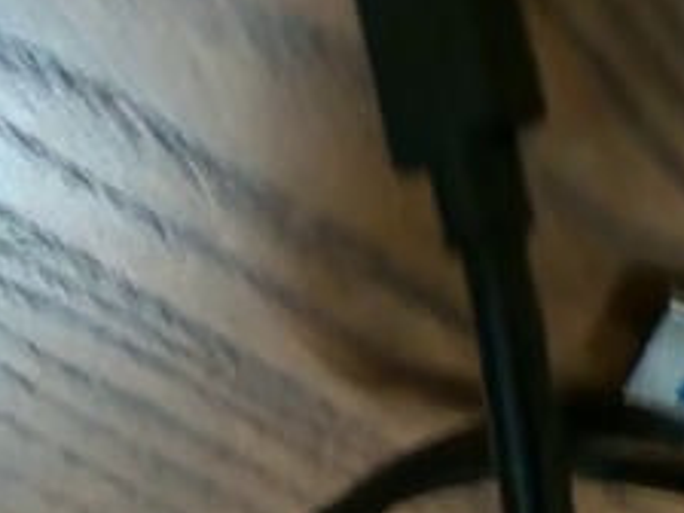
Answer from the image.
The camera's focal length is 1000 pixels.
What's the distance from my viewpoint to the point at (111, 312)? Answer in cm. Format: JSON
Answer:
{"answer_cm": 10.9}
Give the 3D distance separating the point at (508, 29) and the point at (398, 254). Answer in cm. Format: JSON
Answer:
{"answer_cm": 3.1}
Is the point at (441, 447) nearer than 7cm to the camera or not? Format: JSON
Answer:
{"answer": false}
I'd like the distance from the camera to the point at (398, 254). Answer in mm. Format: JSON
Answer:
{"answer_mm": 105}
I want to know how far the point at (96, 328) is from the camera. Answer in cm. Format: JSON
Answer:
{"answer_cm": 11.0}
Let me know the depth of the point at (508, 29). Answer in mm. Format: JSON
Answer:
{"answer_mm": 80}
